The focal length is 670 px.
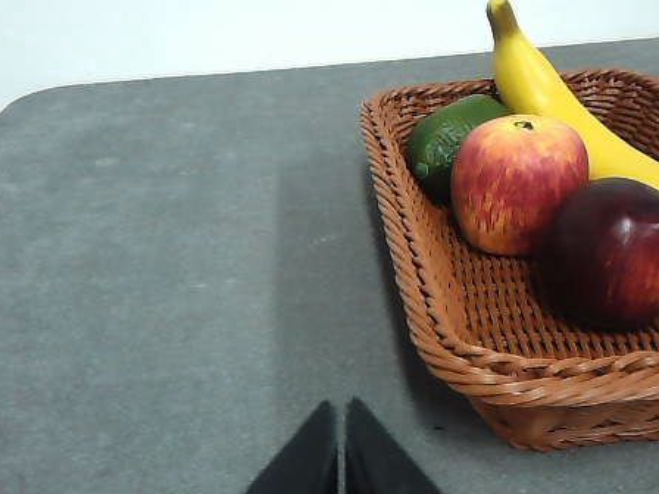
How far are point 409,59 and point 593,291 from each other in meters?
0.488

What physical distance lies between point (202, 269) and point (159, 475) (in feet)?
0.482

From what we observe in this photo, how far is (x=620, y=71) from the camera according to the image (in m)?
0.441

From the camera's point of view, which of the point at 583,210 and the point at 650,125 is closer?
the point at 583,210

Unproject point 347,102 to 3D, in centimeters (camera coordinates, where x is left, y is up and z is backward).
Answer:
(-1.7, 13.4, -61.8)

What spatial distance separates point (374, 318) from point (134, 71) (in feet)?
1.584

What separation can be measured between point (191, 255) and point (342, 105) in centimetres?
26.7

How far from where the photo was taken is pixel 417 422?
274 millimetres

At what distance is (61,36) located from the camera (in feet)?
2.225

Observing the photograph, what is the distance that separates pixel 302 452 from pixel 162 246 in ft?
1.074

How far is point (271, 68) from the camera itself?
2.347 ft

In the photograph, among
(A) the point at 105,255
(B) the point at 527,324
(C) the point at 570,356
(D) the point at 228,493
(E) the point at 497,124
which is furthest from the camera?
(A) the point at 105,255

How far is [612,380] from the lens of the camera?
0.679 ft

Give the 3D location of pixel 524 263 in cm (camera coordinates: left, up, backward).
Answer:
(-10.2, -0.9, -34.8)

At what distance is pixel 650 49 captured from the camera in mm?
693

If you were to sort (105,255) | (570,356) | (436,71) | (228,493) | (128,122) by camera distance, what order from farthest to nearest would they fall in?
(436,71)
(128,122)
(105,255)
(570,356)
(228,493)

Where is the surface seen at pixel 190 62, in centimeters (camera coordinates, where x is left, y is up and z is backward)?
(14.4, 19.2, -70.2)

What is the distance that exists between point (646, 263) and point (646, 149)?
0.170 metres

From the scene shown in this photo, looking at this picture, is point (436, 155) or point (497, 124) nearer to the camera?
point (497, 124)

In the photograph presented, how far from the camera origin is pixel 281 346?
12.70 inches

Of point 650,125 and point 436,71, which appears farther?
point 436,71

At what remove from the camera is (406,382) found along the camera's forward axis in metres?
0.294

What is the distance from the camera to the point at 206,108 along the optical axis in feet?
2.052
